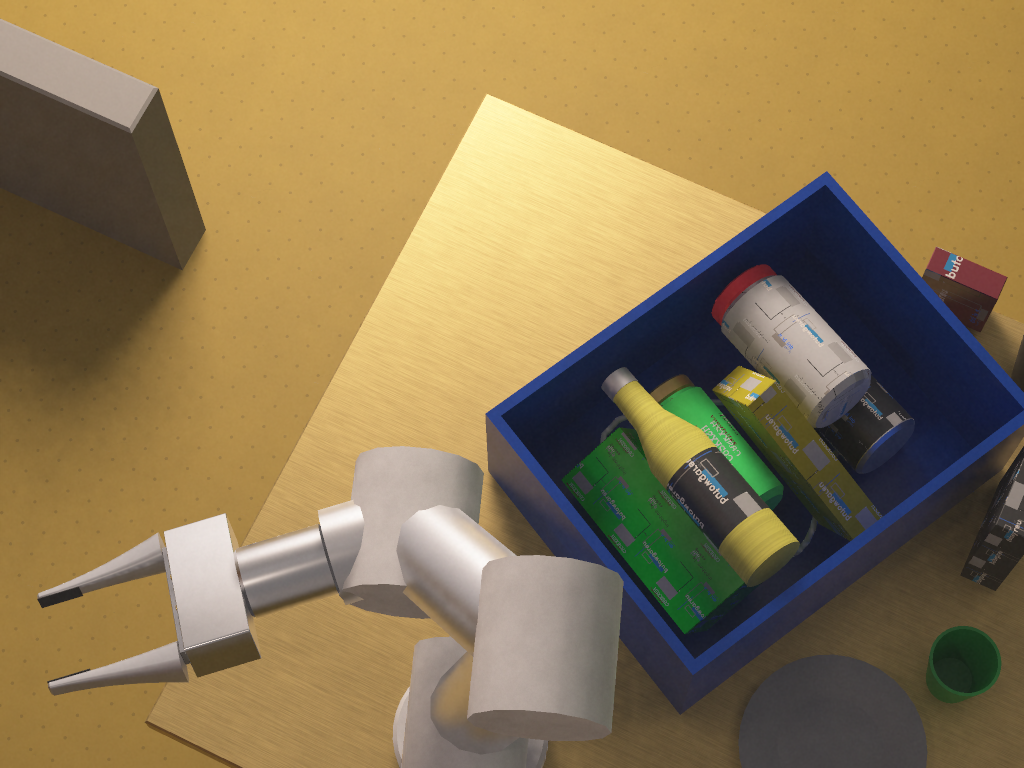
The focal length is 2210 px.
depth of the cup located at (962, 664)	2.08 m
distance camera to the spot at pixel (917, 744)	2.04 m
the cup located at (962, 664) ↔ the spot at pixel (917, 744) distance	0.09 m
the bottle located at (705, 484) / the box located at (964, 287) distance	0.36 m
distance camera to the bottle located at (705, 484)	1.96 m
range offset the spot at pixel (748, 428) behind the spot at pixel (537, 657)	0.43 m
